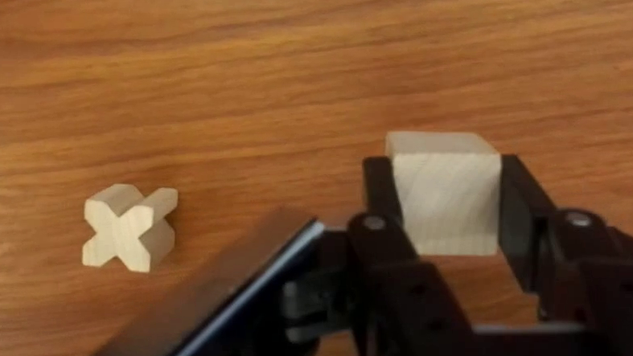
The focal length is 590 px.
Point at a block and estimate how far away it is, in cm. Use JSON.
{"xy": [447, 165], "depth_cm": 16.2}
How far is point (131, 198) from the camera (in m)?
0.218
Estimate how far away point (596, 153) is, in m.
0.208
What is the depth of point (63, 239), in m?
0.230
